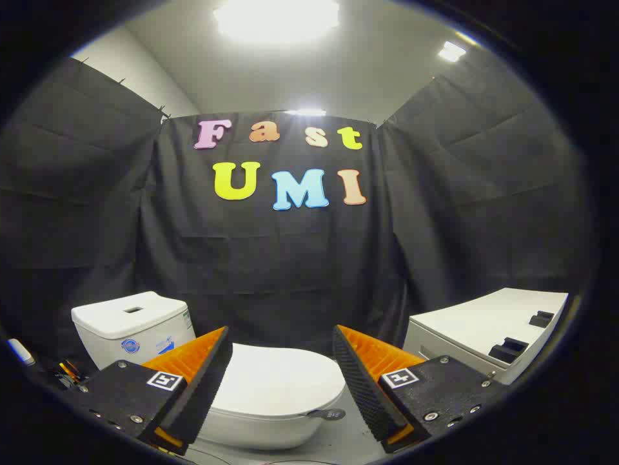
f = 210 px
Question: What distance separates the toilet lid from the camera, in m?
Answer: around 0.37m

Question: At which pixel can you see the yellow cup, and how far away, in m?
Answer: not in view

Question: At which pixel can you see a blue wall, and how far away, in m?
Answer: not visible

Question: Point to a black cloth wall, then give the depth in m.
Answer: (267,271), 1.16m

Question: Given the point at (347,216) and the toilet tank, return the one farther from the camera.
Answer: the point at (347,216)

